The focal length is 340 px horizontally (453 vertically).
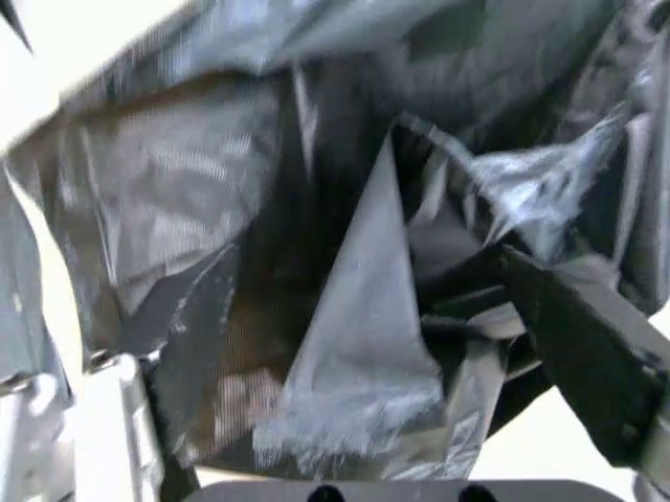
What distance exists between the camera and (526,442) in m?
0.273

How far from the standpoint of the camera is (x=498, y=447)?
0.920ft

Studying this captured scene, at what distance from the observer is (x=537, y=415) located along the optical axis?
0.891 ft

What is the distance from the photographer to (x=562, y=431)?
0.870 ft

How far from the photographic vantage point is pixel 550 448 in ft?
0.877
